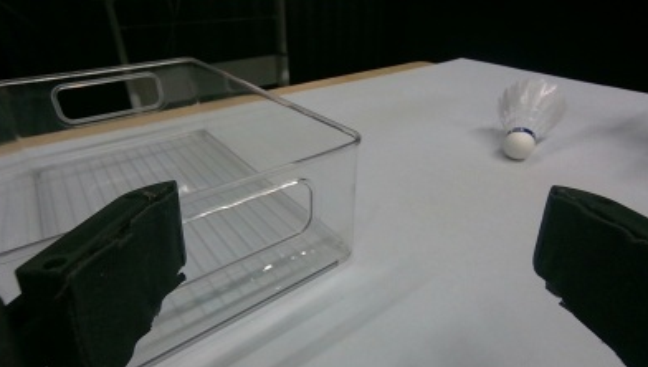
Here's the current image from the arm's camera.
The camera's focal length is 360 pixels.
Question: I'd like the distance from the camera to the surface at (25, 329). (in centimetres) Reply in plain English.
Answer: 5.5 cm or so.

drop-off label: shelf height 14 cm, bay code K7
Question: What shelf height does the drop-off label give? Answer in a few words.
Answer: 14 cm

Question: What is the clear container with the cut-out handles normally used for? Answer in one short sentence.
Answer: It is normally used for storing and carrying things.

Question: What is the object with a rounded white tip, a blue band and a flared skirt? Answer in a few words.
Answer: A badminton shuttlecock

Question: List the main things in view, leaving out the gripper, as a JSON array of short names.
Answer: ["clear plastic bin", "shuttlecock", "table"]

